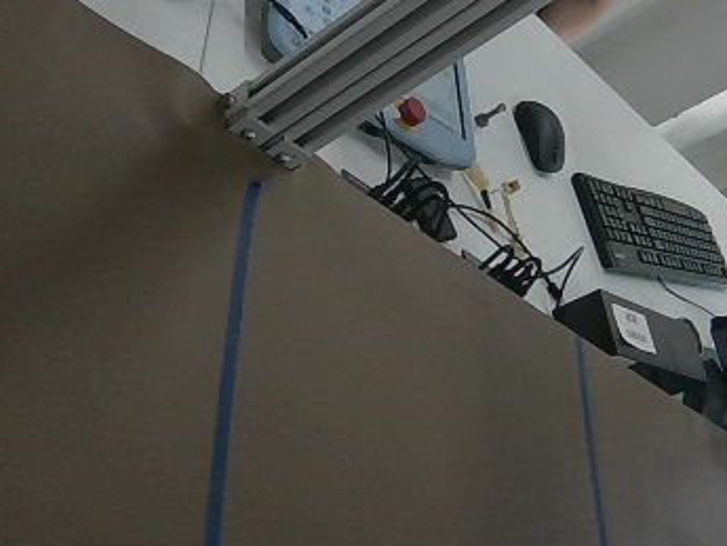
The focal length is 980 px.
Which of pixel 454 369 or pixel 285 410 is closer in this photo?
pixel 285 410

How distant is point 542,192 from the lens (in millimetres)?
1257

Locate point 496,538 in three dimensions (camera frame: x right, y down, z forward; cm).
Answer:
(9.7, 19.4, 72.6)

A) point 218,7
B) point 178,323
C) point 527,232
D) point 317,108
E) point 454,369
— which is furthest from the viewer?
point 527,232

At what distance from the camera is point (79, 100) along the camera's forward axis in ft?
1.944

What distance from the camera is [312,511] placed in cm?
60.4

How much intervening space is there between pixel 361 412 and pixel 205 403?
13.2cm

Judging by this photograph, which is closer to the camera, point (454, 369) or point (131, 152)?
point (131, 152)

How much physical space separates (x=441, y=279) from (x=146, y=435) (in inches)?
13.14

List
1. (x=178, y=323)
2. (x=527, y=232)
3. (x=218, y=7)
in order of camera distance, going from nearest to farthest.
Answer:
(x=178, y=323)
(x=218, y=7)
(x=527, y=232)

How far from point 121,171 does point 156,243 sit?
0.048 metres

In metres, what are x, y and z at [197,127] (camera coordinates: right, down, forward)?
(-0.111, -0.097, 0.659)

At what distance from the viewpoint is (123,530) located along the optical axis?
50.6 centimetres

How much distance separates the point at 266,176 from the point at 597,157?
2.838 ft

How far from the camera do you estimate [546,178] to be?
128.6cm

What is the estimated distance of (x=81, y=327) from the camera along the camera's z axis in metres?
0.533

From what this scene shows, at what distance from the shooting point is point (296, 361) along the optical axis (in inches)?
25.32

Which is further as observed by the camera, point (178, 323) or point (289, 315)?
point (289, 315)

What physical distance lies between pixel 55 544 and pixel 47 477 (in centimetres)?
3.2

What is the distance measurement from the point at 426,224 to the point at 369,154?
0.416ft

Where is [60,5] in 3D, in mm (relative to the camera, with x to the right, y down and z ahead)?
(-187, -166, 610)

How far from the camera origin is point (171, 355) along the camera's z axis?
57.0cm

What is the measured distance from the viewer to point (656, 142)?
5.549ft
